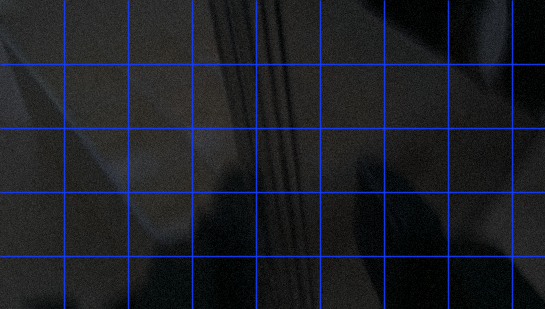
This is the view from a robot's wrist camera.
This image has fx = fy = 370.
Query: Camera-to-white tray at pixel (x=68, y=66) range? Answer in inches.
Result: 10.1
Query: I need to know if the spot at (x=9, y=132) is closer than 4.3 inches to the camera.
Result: No.
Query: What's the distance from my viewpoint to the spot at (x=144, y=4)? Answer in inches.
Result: 10.7
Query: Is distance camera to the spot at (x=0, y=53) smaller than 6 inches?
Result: No.
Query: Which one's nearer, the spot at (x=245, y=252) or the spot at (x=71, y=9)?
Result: spot at (x=245, y=252)
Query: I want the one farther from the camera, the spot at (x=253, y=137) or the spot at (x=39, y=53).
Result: spot at (x=39, y=53)
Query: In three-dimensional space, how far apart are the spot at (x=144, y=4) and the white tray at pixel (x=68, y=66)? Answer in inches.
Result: 2.8
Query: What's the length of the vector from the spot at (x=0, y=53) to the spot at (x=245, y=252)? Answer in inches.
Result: 12.7
